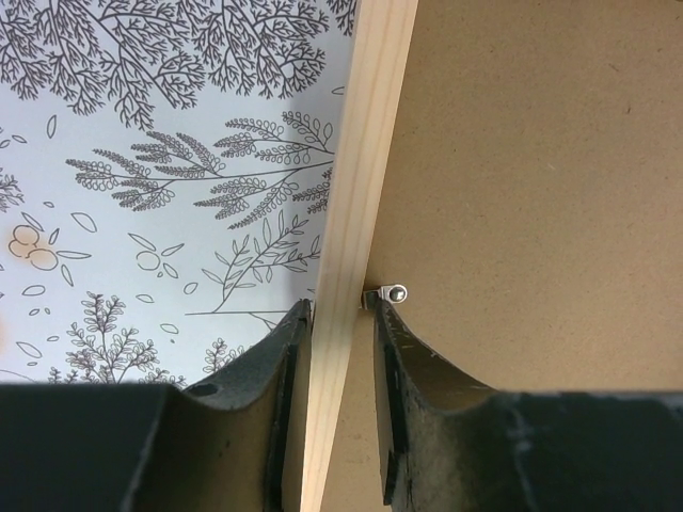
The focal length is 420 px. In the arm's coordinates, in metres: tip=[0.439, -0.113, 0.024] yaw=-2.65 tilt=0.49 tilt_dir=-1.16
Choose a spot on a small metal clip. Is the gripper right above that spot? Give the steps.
Small metal clip: pixel (395, 293)
Where the gripper would land: (342, 311)
Offset right in the image ≈ 0.021 m
Offset up in the image ≈ 0.003 m
Image right, in the arm's axes = (cos(yaw), sin(yaw)) = (cos(-2.65), sin(-2.65)) = (-0.882, -0.472)
Image up, in the arm's axes = (-sin(yaw), cos(yaw)) = (0.472, -0.882)
Move = offset right × image right + offset up × image up = 0.021 × (-0.882, -0.472) + 0.003 × (0.472, -0.882) = (-0.017, -0.013) m
New position = tip + move = (0.439, -0.113) + (-0.017, -0.013) = (0.422, -0.126) m
Length of the move = √((-0.017)² + (-0.013)²) = 0.021 m
Lined up (within 0.02 m)? 0.021 ≥ 0.02, so no
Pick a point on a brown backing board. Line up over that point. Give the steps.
Brown backing board: pixel (529, 226)
Where the gripper would land: (342, 311)
Offset right in the image ≈ 0.067 m
Offset up in the image ≈ 0.029 m
Image right, in the arm's axes = (cos(yaw), sin(yaw)) = (cos(-2.65), sin(-2.65)) = (-0.882, -0.472)
Image up, in the arm's axes = (-sin(yaw), cos(yaw)) = (0.472, -0.882)
Move = offset right × image right + offset up × image up = 0.067 × (-0.882, -0.472) + 0.029 × (0.472, -0.882) = (-0.045, -0.057) m
New position = tip + move = (0.439, -0.113) + (-0.045, -0.057) = (0.394, -0.170) m
Length of the move = √((-0.045)² + (-0.057)²) = 0.073 m
Lined up before moving (within 0.02 m)? 0.073 ≥ 0.02, so no
